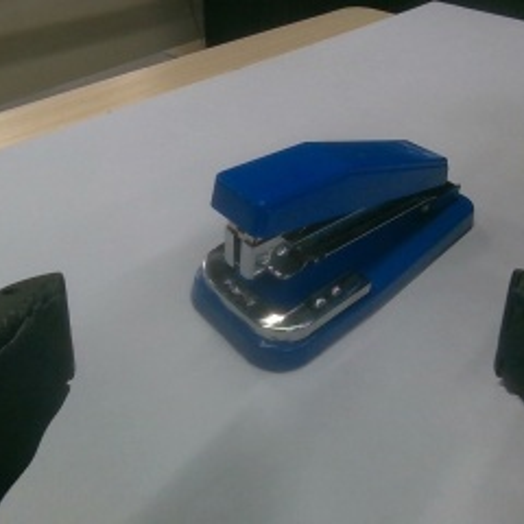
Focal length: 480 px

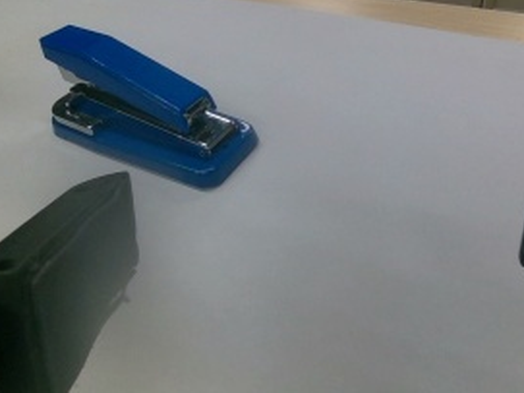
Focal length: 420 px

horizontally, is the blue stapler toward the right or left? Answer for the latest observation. left
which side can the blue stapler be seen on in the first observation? right
